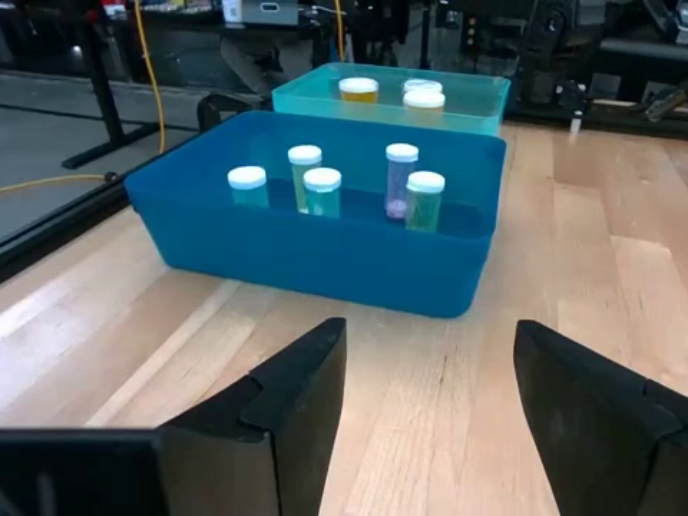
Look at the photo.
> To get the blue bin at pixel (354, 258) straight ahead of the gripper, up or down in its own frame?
Down
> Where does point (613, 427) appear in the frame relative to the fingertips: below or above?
Below
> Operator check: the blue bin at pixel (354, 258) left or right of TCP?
Left
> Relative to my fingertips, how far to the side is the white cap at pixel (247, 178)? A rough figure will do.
11 cm left
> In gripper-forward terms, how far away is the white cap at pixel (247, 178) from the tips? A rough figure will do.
Approximately 24 cm
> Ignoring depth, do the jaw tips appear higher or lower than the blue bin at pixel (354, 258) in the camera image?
Lower
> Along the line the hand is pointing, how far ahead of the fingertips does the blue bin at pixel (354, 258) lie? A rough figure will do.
Approximately 19 cm
